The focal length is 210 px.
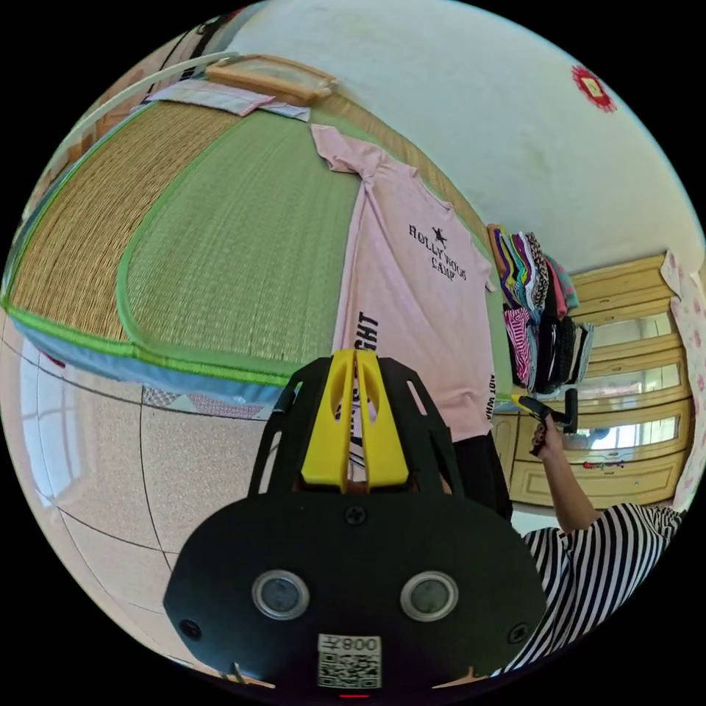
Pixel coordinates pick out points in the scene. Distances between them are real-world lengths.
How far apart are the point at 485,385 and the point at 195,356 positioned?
765 mm

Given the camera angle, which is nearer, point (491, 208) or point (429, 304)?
point (429, 304)

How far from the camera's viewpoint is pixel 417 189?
56.4cm

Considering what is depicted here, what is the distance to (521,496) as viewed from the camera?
1.35m

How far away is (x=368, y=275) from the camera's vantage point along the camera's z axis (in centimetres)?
37.9

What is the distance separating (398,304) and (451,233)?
51.0cm

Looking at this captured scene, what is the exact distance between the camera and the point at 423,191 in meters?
0.59

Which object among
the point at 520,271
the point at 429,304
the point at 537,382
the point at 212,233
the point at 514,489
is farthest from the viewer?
the point at 514,489

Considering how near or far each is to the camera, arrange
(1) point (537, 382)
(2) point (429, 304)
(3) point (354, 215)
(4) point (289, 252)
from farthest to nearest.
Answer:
(1) point (537, 382) → (2) point (429, 304) → (3) point (354, 215) → (4) point (289, 252)

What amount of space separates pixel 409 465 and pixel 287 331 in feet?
0.83

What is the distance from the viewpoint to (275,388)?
0.27 metres

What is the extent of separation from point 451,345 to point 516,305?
42.73 inches

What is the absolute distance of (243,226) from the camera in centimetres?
24.8

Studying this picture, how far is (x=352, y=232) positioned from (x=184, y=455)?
39.63 inches

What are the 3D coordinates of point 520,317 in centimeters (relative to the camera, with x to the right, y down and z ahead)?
(95.9, -24.5, 98.1)

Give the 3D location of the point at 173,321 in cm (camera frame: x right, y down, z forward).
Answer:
(-22.1, -4.6, 18.7)

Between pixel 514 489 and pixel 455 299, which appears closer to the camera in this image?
pixel 455 299

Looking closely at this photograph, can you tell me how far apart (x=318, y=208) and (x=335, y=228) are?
0.05 meters

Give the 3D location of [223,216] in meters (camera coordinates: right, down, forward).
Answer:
(-0.201, -0.214, 0.227)

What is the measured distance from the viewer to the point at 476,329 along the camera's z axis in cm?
66.1

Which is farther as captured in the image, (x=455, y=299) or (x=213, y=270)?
(x=455, y=299)

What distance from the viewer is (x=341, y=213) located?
0.36 meters

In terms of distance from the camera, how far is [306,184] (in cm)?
31.9
